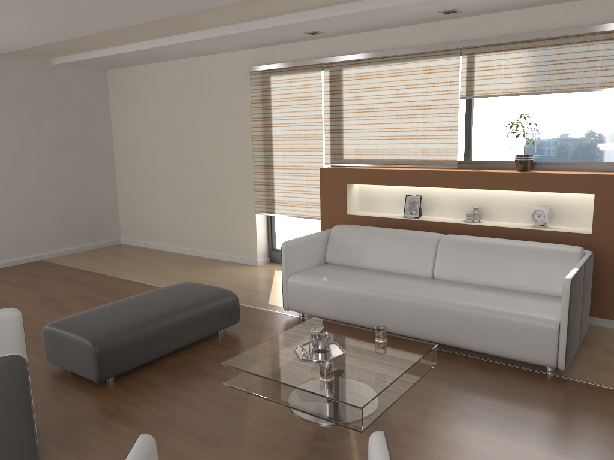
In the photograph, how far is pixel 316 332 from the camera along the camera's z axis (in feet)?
10.9

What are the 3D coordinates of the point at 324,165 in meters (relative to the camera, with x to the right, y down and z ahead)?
(0.20, -0.72, 5.95)

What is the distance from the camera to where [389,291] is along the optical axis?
13.0 ft

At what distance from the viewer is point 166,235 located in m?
7.34

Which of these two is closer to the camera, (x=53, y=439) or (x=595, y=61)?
(x=53, y=439)

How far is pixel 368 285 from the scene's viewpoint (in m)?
4.13

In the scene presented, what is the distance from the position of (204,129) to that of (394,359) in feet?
14.7

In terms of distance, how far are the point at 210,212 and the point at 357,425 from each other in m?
4.67

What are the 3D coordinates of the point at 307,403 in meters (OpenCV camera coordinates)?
(0.00, 0.86, 2.64)

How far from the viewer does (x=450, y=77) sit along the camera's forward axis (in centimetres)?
470

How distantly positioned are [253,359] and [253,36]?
3470mm

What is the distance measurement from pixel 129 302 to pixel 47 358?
65 centimetres

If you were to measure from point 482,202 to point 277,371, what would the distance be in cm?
288

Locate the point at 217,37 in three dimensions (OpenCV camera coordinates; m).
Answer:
(-0.88, -1.90, 5.24)

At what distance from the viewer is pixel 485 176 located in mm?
4578

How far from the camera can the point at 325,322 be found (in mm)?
3575

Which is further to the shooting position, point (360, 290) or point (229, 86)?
point (229, 86)

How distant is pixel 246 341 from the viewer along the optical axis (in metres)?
4.06

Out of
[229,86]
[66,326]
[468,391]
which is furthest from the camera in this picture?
[229,86]

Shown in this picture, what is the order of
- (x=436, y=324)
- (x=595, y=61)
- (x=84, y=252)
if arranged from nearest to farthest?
1. (x=436, y=324)
2. (x=595, y=61)
3. (x=84, y=252)

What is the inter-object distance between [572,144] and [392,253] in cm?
176

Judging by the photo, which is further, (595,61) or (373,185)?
(373,185)

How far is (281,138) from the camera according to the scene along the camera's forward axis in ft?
19.4
